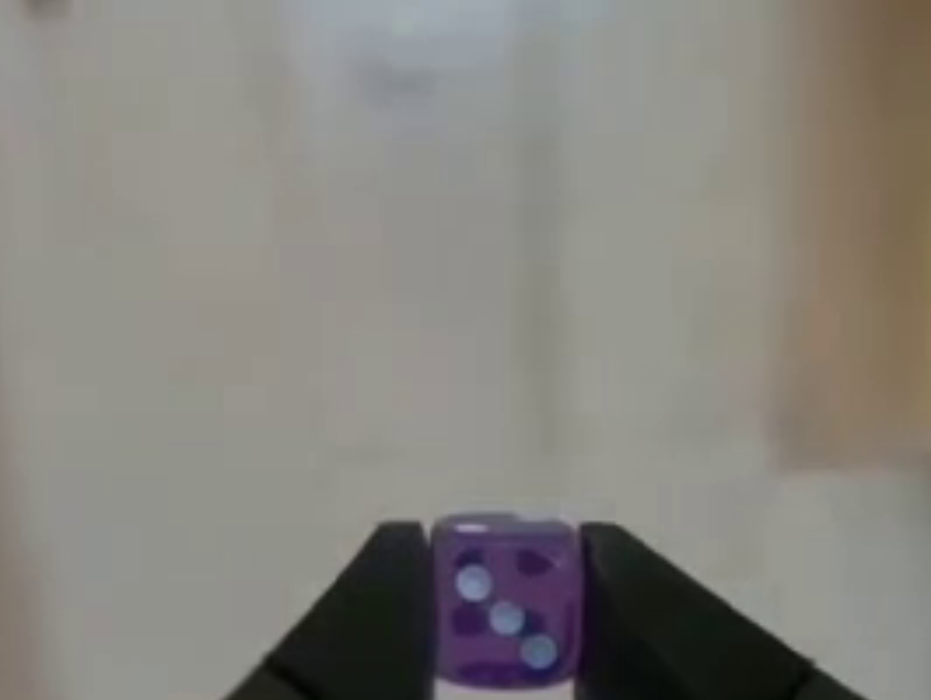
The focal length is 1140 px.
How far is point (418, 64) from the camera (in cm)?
18.2
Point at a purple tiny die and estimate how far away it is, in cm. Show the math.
Position in the image: (505, 558)
Edge pixels: (507, 516), (507, 687)
Size in the image = 687 - 516 = 171 px
Real size ~ 1.5 cm
Depth = focal length * real size / size in the image = 1140 * 1.5 / 171 = 10.0 cm
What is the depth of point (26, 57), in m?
0.166
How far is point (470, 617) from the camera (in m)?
0.102
